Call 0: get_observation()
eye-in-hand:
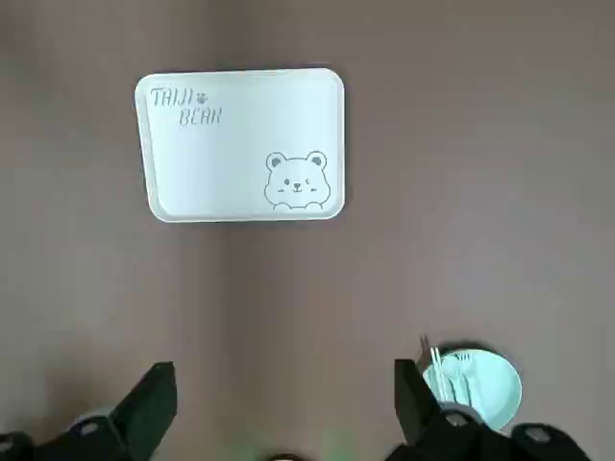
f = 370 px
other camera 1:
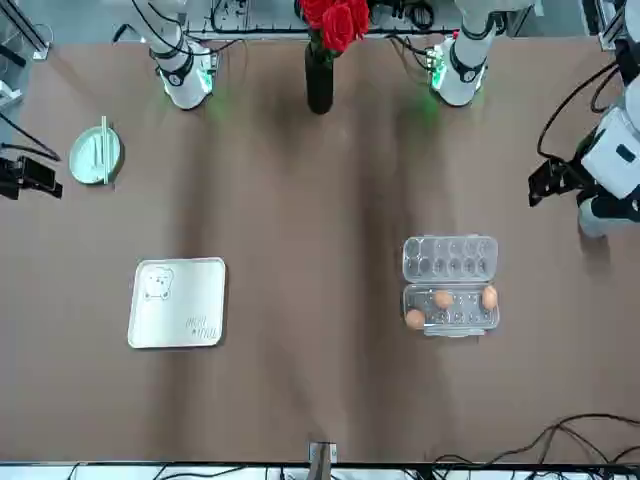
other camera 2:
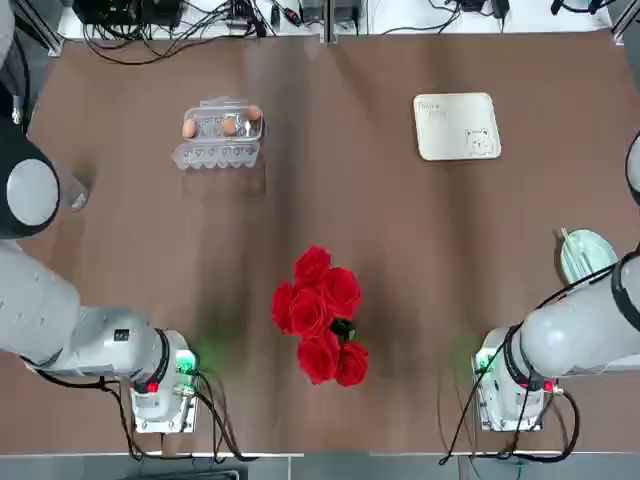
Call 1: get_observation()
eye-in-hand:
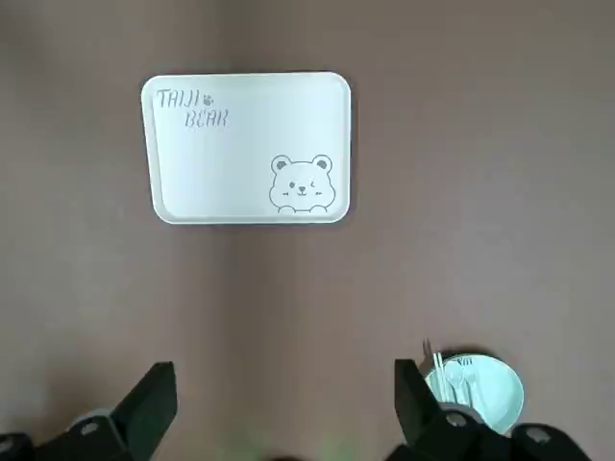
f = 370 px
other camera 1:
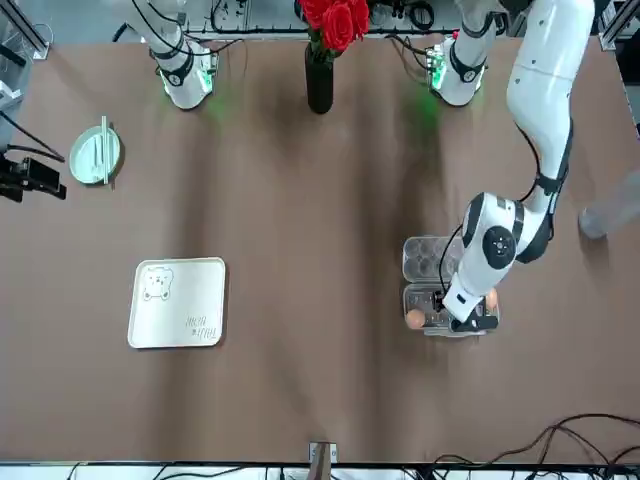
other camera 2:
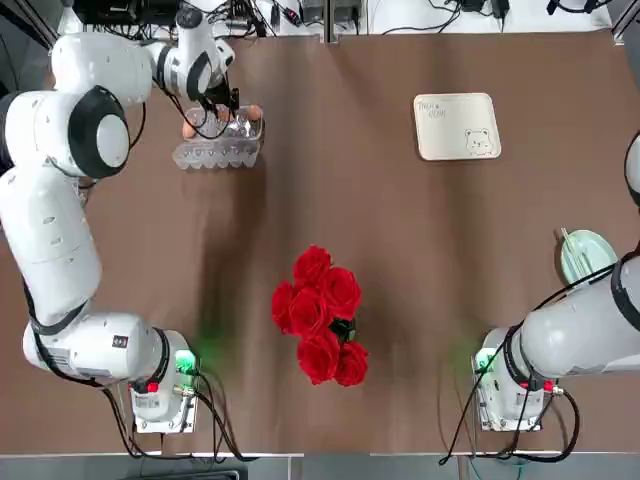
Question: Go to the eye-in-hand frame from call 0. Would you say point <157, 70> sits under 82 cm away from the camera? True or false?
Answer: true

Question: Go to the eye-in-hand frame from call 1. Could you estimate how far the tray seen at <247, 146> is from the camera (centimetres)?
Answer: 56.4 cm

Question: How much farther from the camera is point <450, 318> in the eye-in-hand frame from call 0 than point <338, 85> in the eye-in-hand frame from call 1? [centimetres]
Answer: 9.0 cm

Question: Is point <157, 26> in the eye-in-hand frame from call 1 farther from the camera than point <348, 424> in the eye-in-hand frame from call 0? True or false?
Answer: false

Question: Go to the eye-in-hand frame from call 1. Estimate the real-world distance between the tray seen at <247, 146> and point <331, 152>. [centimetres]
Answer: 12.7 cm

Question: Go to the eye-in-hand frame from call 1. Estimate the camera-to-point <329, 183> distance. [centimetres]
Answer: 57.4 cm

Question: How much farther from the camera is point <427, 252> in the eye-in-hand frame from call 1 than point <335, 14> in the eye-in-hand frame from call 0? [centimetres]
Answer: 8.1 cm

